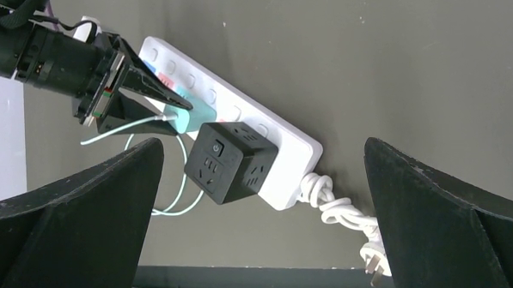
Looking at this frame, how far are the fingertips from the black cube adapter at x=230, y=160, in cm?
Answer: Looks like 16.5cm.
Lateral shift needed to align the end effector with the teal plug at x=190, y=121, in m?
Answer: It comes to 0.083m to the left.
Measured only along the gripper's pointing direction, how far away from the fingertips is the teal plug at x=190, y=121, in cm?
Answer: Approx. 13.5cm.
